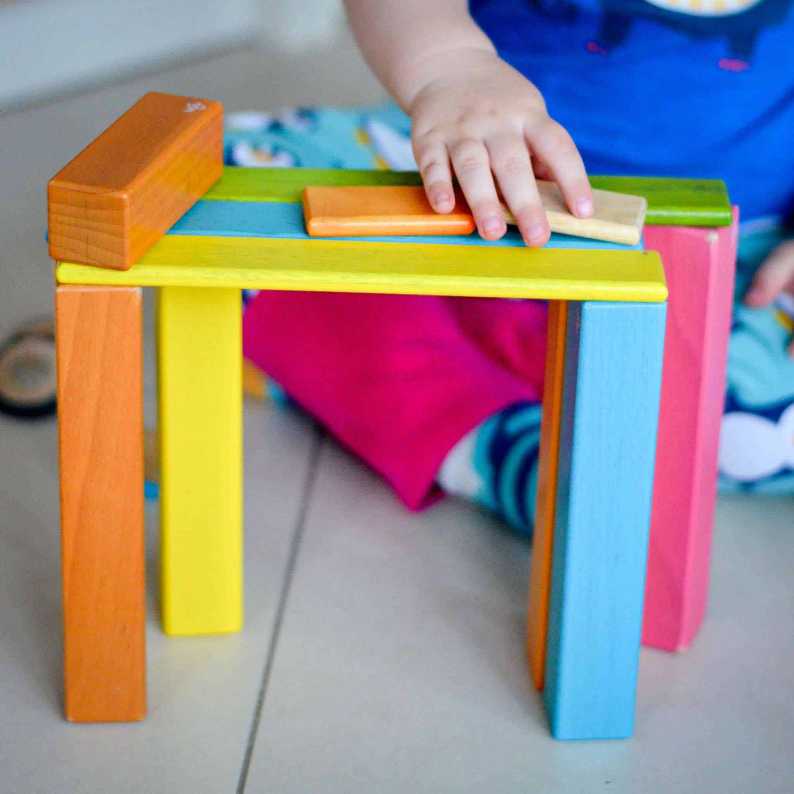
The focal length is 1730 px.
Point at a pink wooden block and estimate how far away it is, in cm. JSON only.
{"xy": [687, 428], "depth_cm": 64.3}
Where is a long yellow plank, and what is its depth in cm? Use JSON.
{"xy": [390, 268], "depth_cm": 55.8}
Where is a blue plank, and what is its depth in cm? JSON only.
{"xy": [295, 229], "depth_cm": 58.7}
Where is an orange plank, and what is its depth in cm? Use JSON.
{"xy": [100, 501], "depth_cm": 59.1}
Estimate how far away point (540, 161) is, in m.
0.618
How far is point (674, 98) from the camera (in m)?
0.813
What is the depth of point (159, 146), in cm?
57.9
